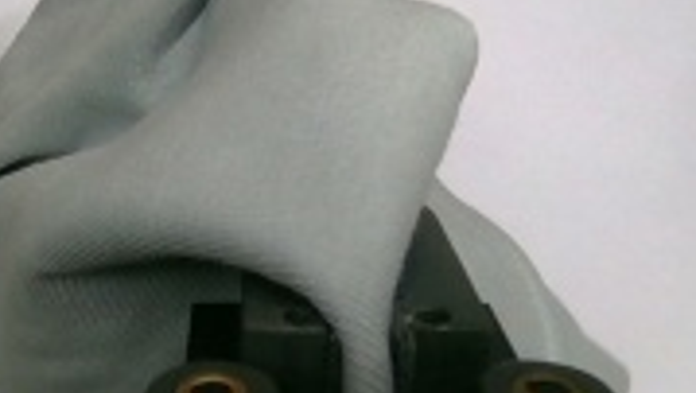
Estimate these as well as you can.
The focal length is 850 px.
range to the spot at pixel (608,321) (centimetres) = 45
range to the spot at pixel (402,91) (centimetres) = 10
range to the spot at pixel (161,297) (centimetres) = 11
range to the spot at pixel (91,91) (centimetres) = 12
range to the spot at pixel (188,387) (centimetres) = 7
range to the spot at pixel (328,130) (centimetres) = 10
